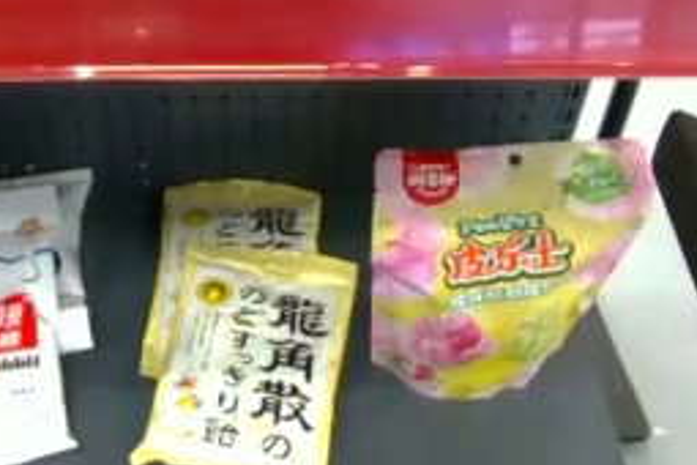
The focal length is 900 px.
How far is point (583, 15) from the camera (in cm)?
30.2
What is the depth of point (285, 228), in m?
0.738
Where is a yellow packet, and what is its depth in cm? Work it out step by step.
Pixel: (244, 411)
Opposite edges: (171, 351), (338, 381)
Span in the image = sqrt((338 - 171)^2 + (381 - 351)^2) = 170 px
Real span: about 12.1 cm
Depth = focal length * real span / span in the image = 900 * 12.1 / 170 = 64.1 cm
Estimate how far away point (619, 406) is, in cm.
119.4
